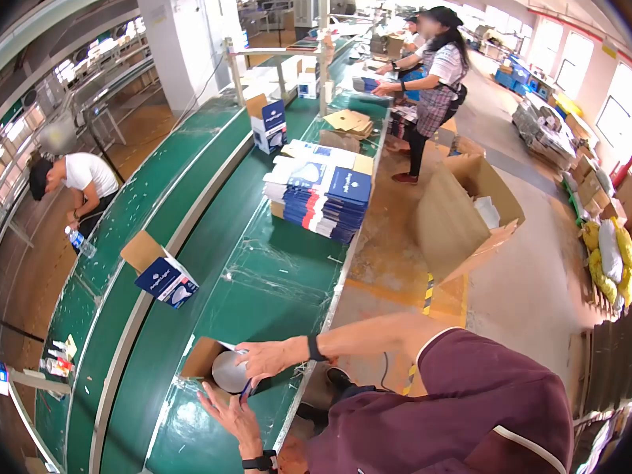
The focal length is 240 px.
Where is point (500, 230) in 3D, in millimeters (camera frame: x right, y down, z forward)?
(999, -29, 1032)

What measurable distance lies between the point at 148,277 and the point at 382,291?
1351mm

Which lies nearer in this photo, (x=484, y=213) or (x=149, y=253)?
(x=149, y=253)

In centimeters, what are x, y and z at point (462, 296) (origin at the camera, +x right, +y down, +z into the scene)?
(111.9, 45.8, 156.5)

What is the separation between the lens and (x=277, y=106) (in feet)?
3.217

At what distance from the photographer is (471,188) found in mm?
1496

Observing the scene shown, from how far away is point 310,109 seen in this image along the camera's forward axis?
1467mm

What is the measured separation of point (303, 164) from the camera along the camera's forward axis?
2.713ft

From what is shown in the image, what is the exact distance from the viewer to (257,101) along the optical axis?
38.89 inches

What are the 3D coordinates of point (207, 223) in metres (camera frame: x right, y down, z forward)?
(-0.458, -0.057, 0.950)

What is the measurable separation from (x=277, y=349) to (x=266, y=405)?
30.6 centimetres

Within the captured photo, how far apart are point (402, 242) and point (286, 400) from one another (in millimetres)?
1447

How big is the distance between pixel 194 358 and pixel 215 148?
112.2cm

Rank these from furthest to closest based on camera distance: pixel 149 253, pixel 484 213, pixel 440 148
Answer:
pixel 440 148 > pixel 484 213 > pixel 149 253

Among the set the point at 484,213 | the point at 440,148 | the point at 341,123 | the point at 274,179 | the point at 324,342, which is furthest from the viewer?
the point at 440,148

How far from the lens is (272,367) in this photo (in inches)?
18.38

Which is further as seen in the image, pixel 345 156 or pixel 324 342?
pixel 345 156

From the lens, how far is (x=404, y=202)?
75.72 inches

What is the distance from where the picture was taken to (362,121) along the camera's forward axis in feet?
3.872

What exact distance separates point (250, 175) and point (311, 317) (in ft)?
2.338

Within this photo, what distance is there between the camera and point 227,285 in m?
0.800

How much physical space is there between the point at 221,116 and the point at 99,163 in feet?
2.928

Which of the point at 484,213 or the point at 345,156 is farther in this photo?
the point at 484,213
